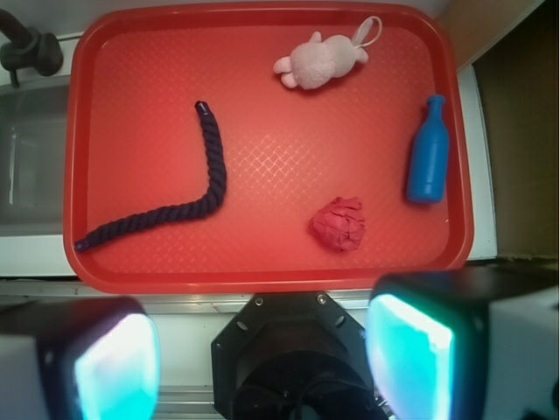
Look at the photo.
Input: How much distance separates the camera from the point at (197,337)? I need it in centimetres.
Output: I'd estimate 28.0 centimetres.
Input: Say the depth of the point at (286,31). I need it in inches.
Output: That's 11.8 inches.
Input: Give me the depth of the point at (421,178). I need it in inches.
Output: It's 10.6 inches away.
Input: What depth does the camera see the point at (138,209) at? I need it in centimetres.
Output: Roughly 28.2 centimetres.
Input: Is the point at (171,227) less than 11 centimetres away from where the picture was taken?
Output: No
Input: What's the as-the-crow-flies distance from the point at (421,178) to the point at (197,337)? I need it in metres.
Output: Estimated: 0.265 metres.
